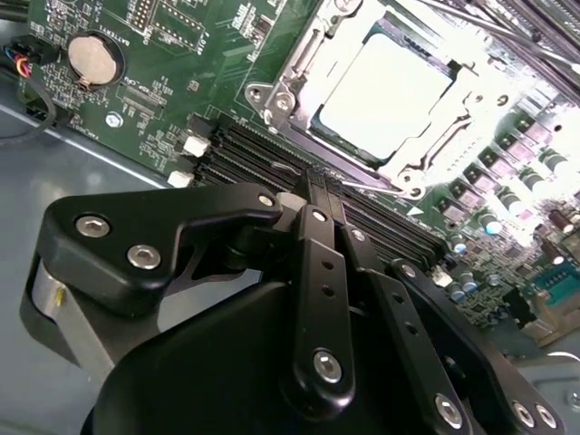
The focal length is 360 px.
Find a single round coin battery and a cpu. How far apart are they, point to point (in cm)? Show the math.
Single round coin battery: pixel (95, 59), depth ≈ 15.0 cm
Cpu: pixel (385, 91), depth ≈ 15.0 cm
Offset across the image ≈ 12.3 cm
Depth offset = 15.0 - 15.0 = 0.0 cm
Straight-line distance = sqrt(offset across the image^2 + depth offset^2) = sqrt(12.3^2 + 0.0^2) = 12.3 cm
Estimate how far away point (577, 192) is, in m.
0.181
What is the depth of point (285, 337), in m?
0.070
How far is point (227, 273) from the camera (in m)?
0.109
